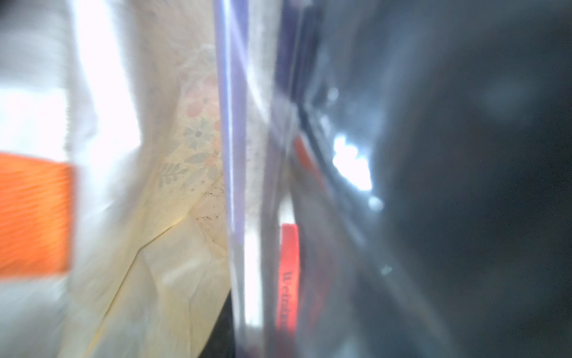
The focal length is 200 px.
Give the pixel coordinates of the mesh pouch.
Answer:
(309,248)

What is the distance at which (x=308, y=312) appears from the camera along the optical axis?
0.241 feet

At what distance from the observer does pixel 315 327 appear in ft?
0.221
